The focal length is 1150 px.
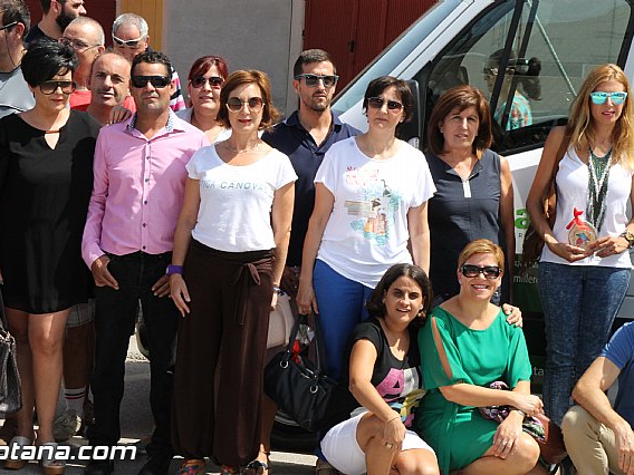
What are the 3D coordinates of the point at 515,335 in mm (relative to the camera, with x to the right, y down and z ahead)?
(865, 426, 5012)

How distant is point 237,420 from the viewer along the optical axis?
4995 millimetres

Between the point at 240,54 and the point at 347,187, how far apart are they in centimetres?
782

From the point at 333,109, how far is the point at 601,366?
1.95 metres

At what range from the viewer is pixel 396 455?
4.76m

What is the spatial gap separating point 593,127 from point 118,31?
2721mm

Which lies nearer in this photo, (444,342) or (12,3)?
(444,342)

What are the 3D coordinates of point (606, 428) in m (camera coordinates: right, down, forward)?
(1.23, 0.81, 4.86)

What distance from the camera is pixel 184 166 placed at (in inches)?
202

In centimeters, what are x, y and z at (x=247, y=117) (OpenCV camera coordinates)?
(-30, -52, 498)

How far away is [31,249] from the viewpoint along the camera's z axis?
5121 mm

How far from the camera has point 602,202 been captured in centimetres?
528

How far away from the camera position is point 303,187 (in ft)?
17.4

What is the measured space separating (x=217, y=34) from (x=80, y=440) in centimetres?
752

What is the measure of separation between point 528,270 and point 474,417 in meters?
1.03

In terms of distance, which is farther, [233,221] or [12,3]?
[12,3]

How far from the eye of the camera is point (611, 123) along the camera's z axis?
5262 mm

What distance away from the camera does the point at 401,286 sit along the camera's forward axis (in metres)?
4.91

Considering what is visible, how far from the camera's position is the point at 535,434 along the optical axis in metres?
4.87

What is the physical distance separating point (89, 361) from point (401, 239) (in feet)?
5.60
